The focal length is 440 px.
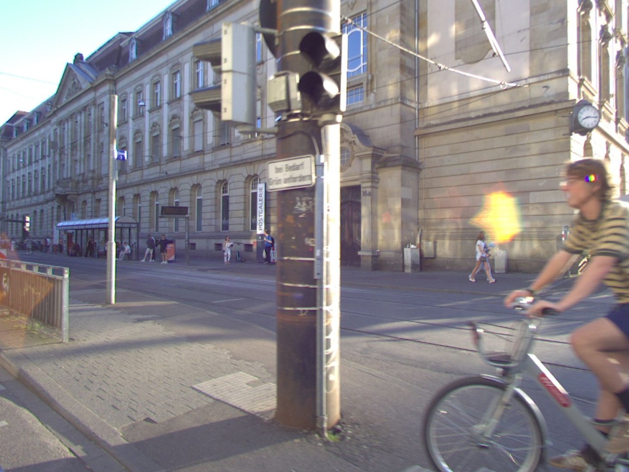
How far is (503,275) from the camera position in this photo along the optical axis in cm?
1625

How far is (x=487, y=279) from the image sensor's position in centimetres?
1487

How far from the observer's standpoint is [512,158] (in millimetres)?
17544

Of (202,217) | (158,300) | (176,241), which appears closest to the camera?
(158,300)

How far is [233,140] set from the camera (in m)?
29.4

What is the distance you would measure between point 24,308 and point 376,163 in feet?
51.7

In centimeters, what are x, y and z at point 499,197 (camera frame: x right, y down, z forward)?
(757, -152, 1789)

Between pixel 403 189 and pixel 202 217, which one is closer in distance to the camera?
pixel 403 189

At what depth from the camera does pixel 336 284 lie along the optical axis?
1504 centimetres

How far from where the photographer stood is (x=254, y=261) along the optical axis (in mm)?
27053

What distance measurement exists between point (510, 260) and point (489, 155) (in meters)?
4.24

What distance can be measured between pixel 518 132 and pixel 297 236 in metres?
12.4

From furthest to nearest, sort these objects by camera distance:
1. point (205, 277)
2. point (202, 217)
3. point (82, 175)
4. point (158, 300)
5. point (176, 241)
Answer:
point (82, 175)
point (176, 241)
point (202, 217)
point (205, 277)
point (158, 300)

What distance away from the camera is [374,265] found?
19.9 metres

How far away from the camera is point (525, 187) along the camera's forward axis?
17.2 m

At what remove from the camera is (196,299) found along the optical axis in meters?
11.9

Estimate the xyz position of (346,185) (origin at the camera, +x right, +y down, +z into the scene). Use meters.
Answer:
(1.53, -2.36, 21.21)

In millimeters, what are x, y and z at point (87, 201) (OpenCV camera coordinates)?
(-23669, -3446, 45493)

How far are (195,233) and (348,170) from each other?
16634mm

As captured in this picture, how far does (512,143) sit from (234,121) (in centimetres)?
1682

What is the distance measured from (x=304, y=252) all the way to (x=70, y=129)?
4057cm
